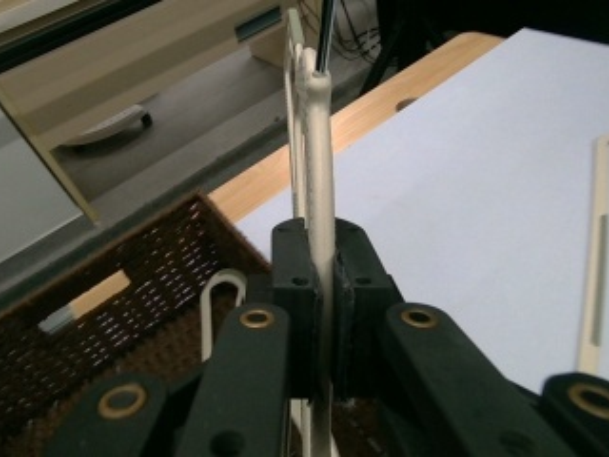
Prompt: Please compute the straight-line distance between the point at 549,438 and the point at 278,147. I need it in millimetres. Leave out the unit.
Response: 1580

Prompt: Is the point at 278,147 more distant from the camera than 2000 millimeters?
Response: No

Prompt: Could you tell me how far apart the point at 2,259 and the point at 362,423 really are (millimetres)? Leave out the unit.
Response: 1445

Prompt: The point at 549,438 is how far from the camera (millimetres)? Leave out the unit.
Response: 49

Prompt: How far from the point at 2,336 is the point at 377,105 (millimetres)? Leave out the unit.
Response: 557

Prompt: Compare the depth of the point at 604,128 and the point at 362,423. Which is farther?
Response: point at 604,128

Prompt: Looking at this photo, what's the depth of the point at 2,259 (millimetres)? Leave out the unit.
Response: 1301

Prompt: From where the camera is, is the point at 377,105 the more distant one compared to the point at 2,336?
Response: Yes

